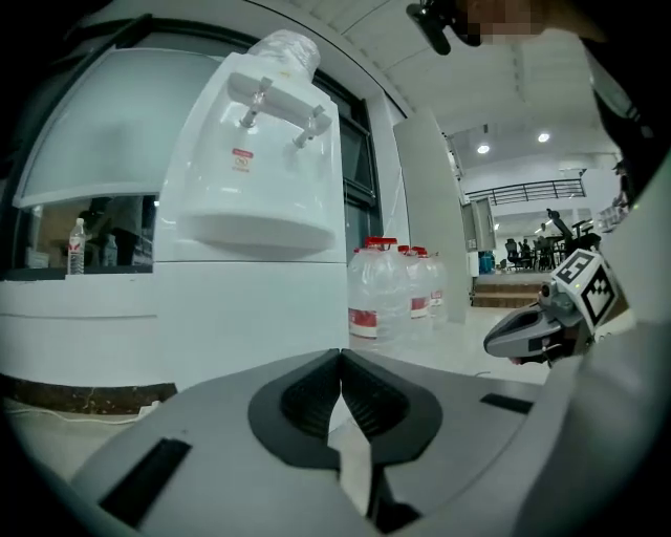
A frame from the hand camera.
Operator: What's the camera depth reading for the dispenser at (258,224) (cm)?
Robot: 17.2 cm.
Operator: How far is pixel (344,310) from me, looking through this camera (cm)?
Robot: 30.3 cm.
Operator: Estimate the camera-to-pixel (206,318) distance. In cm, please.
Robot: 14.3 cm.
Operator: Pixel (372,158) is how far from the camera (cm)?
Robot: 141.2 cm.
